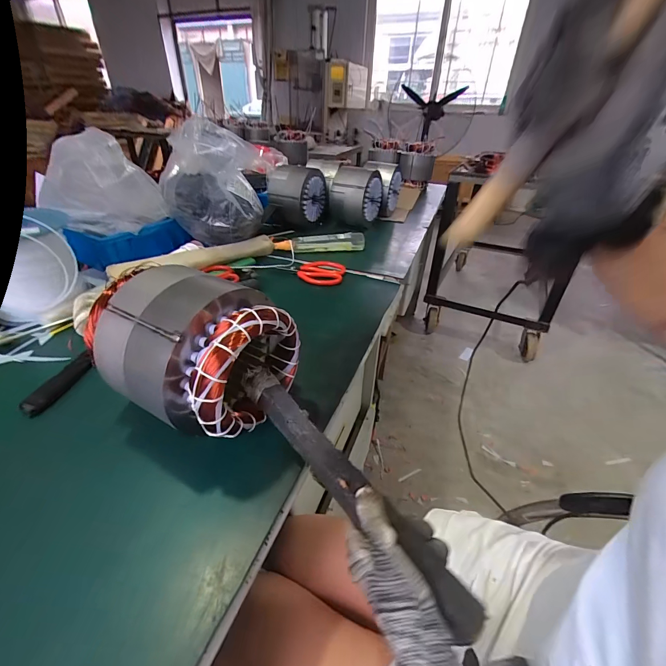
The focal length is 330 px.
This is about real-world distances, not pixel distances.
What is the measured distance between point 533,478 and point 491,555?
38.99 inches

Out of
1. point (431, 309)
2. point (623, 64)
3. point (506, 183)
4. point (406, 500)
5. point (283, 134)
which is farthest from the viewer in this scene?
point (431, 309)

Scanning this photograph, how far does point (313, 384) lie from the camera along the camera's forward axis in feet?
1.434

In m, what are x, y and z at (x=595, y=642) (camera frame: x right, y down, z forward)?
(0.175, 0.206, 0.221)

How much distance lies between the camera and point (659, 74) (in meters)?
0.179

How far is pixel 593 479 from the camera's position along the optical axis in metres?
1.172

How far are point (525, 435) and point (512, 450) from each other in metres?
0.097

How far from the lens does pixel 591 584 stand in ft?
0.803

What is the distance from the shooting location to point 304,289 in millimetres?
636

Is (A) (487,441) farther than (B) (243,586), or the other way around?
(A) (487,441)

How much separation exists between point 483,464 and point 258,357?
109.8cm

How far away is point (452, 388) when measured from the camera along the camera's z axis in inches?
57.97

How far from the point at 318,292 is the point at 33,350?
1.442ft

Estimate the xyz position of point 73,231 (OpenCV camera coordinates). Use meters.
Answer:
(-0.477, -0.187, 0.611)

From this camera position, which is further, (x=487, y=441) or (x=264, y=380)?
(x=487, y=441)

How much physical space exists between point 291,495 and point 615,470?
1.367 metres

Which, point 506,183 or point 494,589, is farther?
point 494,589

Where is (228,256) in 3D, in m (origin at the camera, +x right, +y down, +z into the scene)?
(-0.219, -0.160, 0.693)

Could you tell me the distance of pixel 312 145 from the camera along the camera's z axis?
6.698 feet

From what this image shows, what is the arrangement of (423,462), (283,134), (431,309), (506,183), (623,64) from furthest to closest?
(431,309) > (283,134) > (423,462) > (506,183) > (623,64)

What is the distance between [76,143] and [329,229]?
585mm

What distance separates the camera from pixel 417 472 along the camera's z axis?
1.148m

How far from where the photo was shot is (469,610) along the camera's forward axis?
267mm
